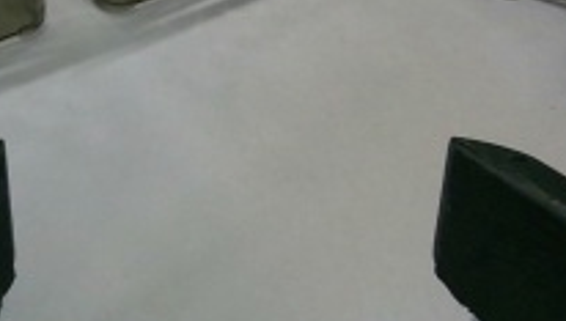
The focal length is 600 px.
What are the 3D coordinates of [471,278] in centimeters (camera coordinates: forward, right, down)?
(9.7, 2.8, 1.8)

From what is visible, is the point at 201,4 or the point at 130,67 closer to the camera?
the point at 130,67

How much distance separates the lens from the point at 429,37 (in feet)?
1.008

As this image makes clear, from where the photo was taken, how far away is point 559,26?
35.1 cm

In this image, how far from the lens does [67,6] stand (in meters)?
0.243

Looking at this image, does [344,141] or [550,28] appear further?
[550,28]

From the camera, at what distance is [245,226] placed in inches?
8.03

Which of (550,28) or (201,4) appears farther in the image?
(550,28)

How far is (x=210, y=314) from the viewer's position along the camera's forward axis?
0.592 feet

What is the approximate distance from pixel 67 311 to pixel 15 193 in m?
0.044

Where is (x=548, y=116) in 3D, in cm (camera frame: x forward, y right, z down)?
(29.4, 11.8, -2.1)

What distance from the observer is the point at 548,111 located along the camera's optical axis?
0.297 m

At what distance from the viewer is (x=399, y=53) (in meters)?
0.291

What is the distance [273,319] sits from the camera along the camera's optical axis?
0.613 feet

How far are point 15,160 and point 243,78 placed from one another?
0.328ft

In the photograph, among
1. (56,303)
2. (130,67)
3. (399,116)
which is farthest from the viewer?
(399,116)

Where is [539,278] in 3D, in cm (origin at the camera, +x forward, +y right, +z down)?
(8.4, 3.2, 1.5)

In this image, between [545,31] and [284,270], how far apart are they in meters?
0.225

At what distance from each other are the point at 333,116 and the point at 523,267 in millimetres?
168

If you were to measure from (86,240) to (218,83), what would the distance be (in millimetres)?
90

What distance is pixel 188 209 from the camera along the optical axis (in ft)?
0.657

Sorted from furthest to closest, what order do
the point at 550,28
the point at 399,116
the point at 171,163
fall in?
the point at 550,28
the point at 399,116
the point at 171,163

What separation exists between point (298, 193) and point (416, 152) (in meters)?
0.060
